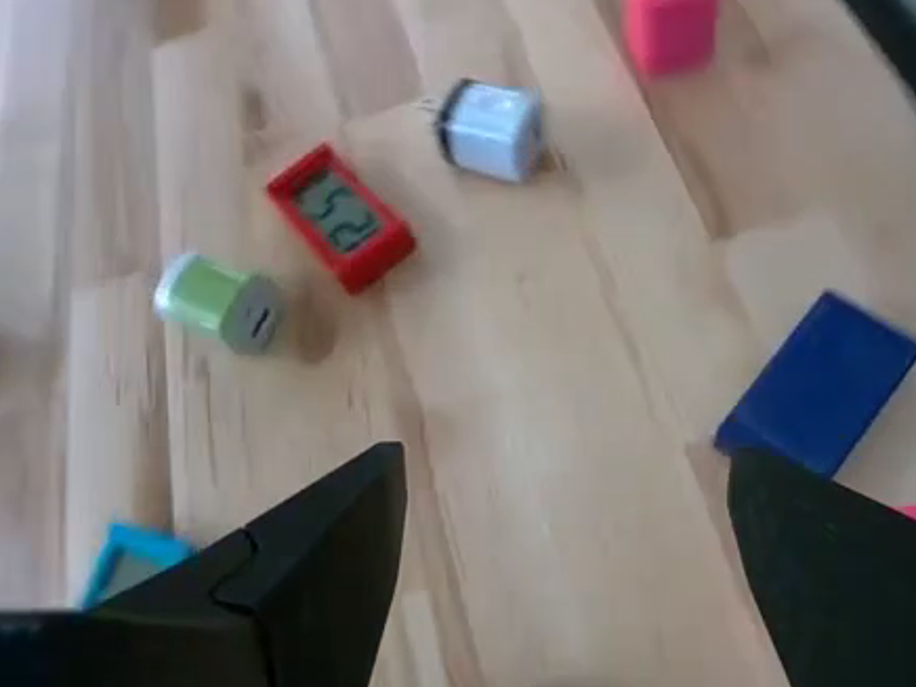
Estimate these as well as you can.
**Question:** If the robot collected items in top-down order as shown in the photo, which of the red digital clock or the blue block @ (803, 414) would be collected later?
**Answer:** the blue block

**Question:** If the picture were rotated 270 degrees clockwise, would the red digital clock appear below or above the blue block @ (803, 414)?
**Answer:** below

**Question:** To keep a napkin apart from the pink plug block @ (677, 28), which side of the photo, right or left, should it be placed on?
**Answer:** left

**Question:** To put the blue block @ (803, 414) at the image centre by sliding the object itself, should it move left or right?
**Answer:** left

**Question:** The pink plug block @ (677, 28) should sit in the middle of the final image. Trimming is not allowed, only adding canvas: which side, left or right?
**Answer:** right

**Question:** Which of the red digital clock or the pink plug block @ (677, 28) would a wiper moving upward from the image's bottom border reach sooner?
**Answer:** the red digital clock

